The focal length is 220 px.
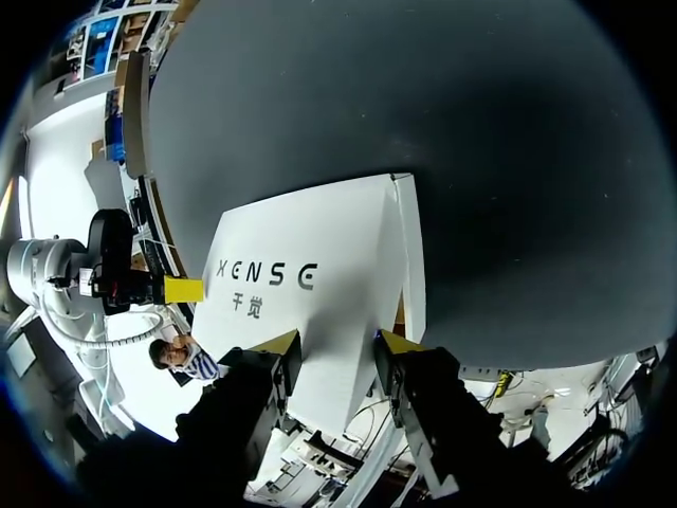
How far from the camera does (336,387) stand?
0.105 m

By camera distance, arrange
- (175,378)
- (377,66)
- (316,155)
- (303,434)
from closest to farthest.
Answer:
1. (377,66)
2. (316,155)
3. (175,378)
4. (303,434)

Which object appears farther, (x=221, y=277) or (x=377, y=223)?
(x=221, y=277)

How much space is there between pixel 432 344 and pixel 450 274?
0.080m

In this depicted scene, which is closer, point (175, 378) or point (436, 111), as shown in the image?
point (436, 111)

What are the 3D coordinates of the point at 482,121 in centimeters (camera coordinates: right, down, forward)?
(9.0, -8.6, 10.2)

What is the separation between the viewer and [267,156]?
21.1 cm

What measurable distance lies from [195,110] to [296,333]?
0.394 metres

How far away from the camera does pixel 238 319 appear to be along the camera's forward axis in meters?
0.156

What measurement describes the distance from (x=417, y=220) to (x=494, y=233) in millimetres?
57

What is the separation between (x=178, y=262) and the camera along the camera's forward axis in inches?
43.23

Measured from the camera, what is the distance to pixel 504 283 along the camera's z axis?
0.439ft

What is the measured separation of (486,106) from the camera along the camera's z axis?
96mm

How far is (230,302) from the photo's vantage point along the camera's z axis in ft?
0.548

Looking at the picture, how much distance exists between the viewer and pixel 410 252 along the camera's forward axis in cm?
14.3

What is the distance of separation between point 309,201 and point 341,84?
10.2 centimetres

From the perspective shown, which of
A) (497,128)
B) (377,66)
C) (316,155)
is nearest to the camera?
(497,128)

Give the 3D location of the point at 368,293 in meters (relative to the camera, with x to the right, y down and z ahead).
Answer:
(0.014, 0.020, 0.113)

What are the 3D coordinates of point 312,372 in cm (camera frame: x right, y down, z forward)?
(-1.6, 6.6, 11.3)

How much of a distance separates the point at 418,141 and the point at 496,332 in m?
0.166

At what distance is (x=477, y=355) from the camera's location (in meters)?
0.166

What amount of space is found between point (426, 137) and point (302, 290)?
130 millimetres

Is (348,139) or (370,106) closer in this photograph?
(370,106)
